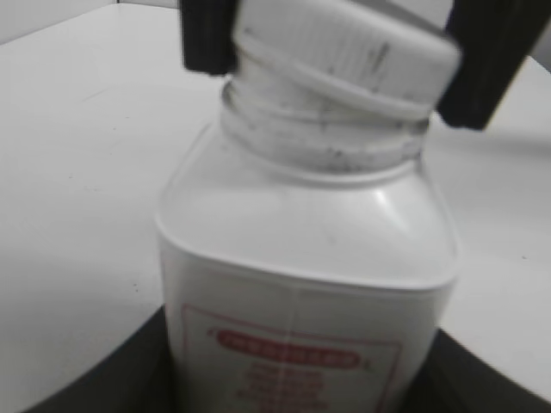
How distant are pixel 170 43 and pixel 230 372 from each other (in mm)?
496

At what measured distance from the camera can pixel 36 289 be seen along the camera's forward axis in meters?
0.186

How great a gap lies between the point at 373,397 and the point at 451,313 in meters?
0.129

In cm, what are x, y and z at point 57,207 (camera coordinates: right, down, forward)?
(-12.0, 0.8, 23.4)

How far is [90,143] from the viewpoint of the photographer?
29.6 cm

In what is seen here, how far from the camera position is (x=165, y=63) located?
451 mm

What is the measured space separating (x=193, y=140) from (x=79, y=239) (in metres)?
0.121

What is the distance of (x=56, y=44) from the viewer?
0.471 meters

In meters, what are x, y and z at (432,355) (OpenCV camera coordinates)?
(0.030, 0.031, 0.082)

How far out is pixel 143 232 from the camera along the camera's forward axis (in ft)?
0.729

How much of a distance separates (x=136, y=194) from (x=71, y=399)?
18.9cm

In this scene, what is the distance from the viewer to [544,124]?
39.2 centimetres

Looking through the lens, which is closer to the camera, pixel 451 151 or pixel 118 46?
pixel 451 151

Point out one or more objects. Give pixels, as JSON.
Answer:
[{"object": "cap", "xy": [344, 52]}]

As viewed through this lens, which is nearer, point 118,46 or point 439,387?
point 439,387

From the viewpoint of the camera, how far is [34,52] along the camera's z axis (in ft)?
1.454

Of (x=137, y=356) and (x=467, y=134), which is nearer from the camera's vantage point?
(x=137, y=356)

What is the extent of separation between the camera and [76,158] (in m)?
0.278
